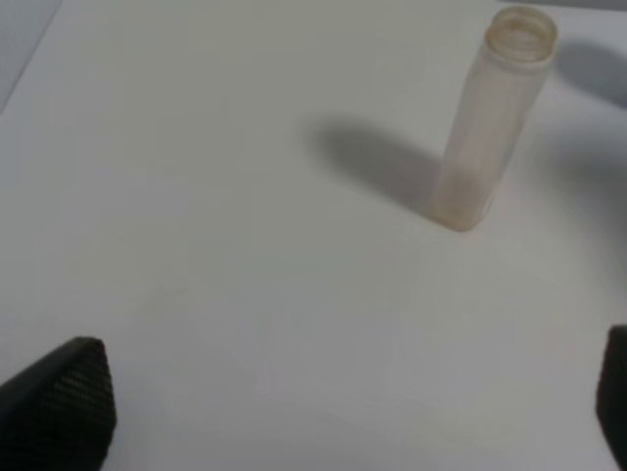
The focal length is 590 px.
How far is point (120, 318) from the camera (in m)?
0.372
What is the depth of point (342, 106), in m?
0.492
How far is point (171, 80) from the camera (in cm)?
50.7
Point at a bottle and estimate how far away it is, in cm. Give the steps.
Pixel: (506, 78)
Endpoints: (460, 104), (520, 130)
Apparent span = sqrt((520 - 460)**2 + (130 - 104)**2) = 65 px
Physical span ~ 3.8 cm
Depth = focal length * physical span / apparent span = 590 * 3.8 / 65 = 34.5 cm
